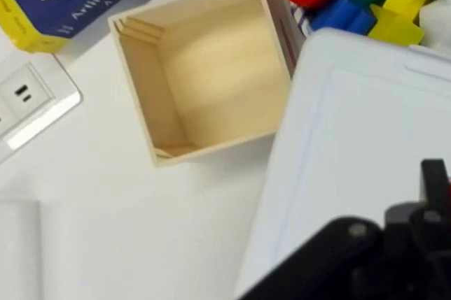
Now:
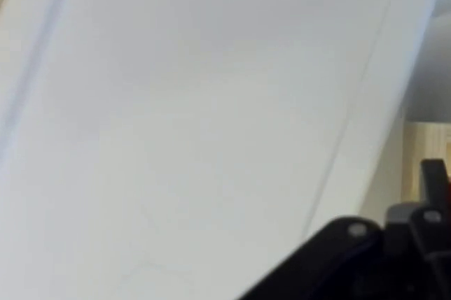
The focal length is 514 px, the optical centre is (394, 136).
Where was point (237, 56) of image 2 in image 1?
hidden
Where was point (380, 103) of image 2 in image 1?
out of view
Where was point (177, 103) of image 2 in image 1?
hidden
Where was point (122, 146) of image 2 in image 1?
hidden
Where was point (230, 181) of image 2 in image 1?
hidden
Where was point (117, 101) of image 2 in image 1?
hidden
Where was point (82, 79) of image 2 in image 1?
[321, 219]
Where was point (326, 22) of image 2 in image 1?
out of view
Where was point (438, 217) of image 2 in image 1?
on the gripper
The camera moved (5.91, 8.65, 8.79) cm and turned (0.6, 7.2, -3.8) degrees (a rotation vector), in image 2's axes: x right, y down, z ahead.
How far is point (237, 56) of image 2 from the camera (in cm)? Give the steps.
Same point in image 1: hidden, so can't triangulate
Depth: about 26.8 cm
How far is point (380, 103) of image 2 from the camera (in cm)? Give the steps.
Same point in image 1: out of view, so can't triangulate
Depth: about 26.8 cm
